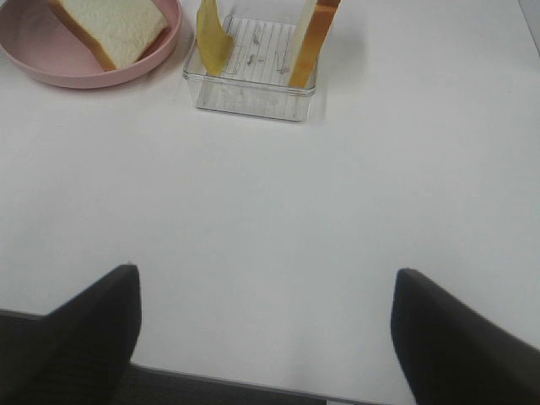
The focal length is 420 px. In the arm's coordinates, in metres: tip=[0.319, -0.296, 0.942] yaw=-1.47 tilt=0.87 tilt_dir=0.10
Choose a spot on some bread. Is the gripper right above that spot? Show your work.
Bread: at (119, 29)
Spot straight below the gripper: (263, 373)
Error right in the image ≈ -0.159 m
Error up in the image ≈ 0.352 m
Image right, in the arm's axes = (cos(yaw), sin(yaw)) = (cos(-1.47), sin(-1.47)) = (0.101, -0.995)
Image up, in the arm's axes = (-sin(yaw), cos(yaw)) = (0.995, 0.101)
Move = error right × image right + error up × image up = -0.159 × (0.101, -0.995) + 0.352 × (0.995, 0.101) = (0.334, 0.194) m
New position = tip + move = (0.319, -0.296) + (0.334, 0.194) = (0.653, -0.102) m
Distance to move = √(0.334² + 0.194²) = 0.386 m
Lined up (within 0.02 m)? 0.386 ≥ 0.02, so no
